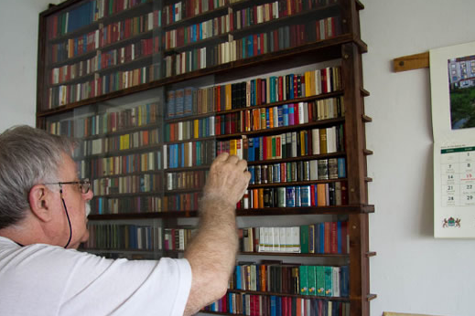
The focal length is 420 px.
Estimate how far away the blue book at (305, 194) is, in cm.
206.2
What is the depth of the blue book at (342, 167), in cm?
197.5
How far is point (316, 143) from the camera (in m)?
2.057
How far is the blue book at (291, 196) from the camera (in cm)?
210.5
